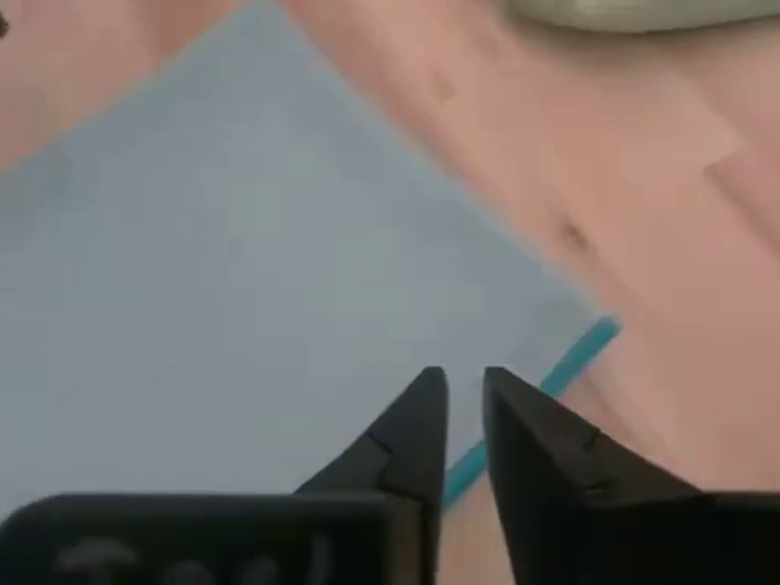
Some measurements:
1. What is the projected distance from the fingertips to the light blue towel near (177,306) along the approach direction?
The approach depth from the fingertips to the light blue towel is about 6.4 cm.
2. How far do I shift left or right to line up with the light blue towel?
The TCP must translate sideways to align with the light blue towel, by 8.8 cm left.
